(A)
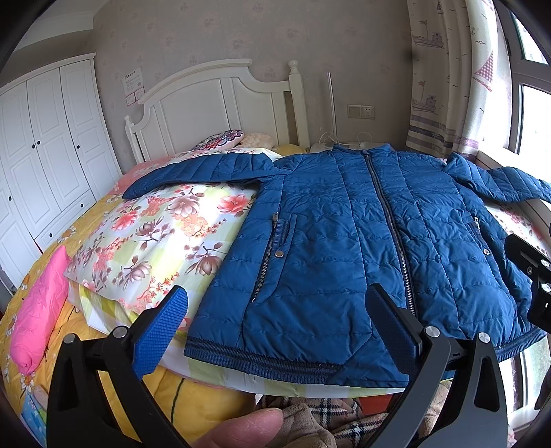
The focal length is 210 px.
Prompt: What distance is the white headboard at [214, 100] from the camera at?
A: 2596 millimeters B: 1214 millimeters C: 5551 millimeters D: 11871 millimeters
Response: B

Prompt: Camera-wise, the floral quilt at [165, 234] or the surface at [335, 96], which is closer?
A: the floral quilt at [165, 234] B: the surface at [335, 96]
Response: A

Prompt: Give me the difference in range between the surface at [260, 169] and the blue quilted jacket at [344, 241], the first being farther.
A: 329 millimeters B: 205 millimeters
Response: B

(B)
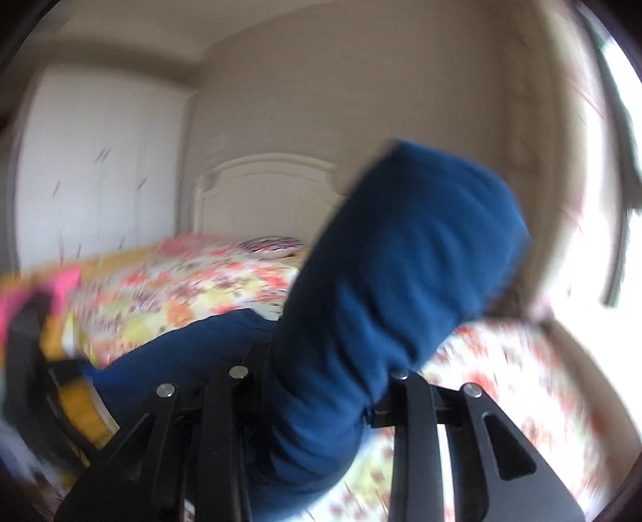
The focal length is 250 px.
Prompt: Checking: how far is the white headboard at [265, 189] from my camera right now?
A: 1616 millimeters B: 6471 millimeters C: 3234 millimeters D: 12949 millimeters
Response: A

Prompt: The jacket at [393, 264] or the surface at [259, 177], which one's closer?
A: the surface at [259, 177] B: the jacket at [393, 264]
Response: B

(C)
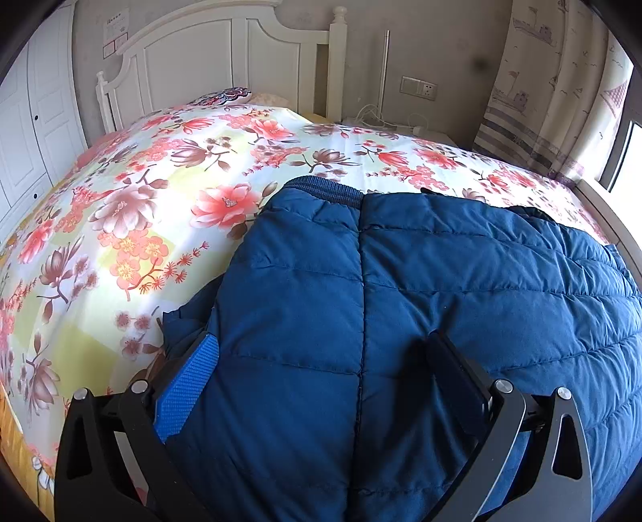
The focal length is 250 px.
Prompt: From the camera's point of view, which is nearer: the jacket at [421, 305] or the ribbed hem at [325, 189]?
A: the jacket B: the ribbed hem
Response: A

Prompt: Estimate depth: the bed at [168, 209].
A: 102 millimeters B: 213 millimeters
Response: B

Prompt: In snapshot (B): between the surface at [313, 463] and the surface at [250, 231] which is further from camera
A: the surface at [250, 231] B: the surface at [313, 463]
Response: A

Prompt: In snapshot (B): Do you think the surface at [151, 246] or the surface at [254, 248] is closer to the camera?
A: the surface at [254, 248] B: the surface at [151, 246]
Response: A

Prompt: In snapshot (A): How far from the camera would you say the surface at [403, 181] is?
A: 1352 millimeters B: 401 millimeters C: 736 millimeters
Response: B

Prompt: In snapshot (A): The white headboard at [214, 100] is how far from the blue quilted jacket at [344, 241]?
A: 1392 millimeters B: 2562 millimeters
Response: A

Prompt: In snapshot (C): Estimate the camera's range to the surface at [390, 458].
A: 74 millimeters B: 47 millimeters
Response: A

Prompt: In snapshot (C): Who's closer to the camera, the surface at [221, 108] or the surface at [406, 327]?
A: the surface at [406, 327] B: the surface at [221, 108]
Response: A

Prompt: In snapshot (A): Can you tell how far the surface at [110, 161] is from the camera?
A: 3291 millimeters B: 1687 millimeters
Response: B

